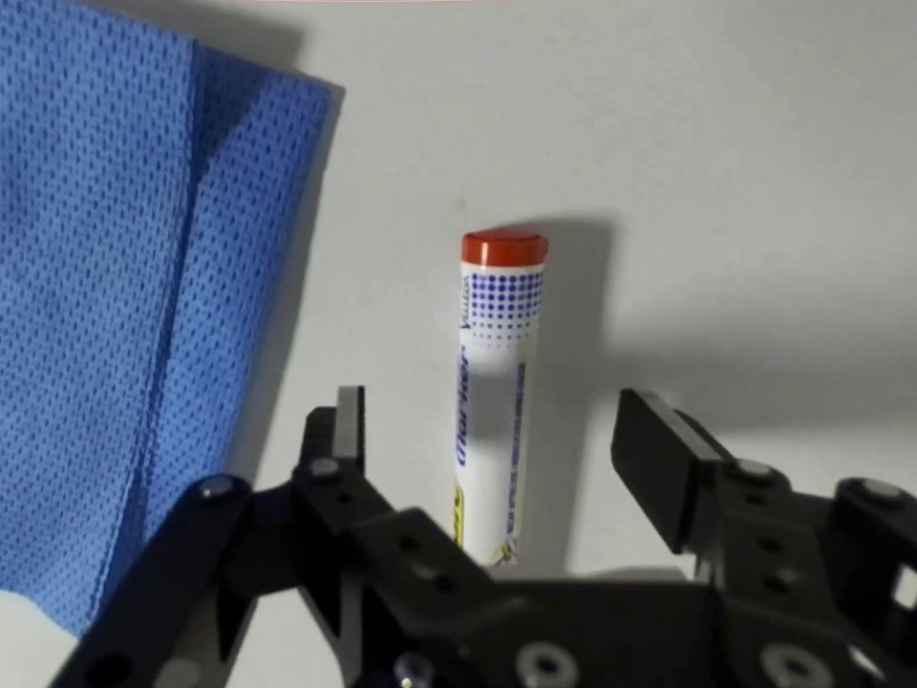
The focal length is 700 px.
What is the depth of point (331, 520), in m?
0.105
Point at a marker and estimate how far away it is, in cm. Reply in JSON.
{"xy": [501, 251], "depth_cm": 16.3}
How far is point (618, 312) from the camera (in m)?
0.182
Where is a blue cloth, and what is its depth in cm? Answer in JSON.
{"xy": [73, 156], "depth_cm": 18.5}
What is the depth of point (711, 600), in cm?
8.7
